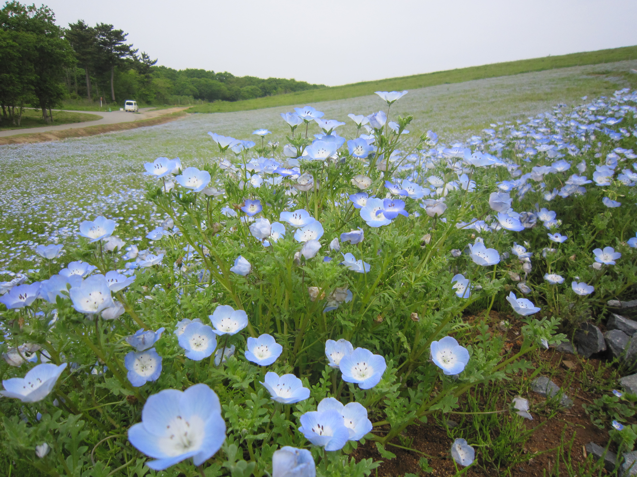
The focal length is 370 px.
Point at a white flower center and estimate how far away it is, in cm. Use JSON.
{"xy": [182, 436], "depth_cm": 11.4}
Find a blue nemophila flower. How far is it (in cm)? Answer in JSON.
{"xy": [179, 426], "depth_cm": 11.4}
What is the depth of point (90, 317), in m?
0.153
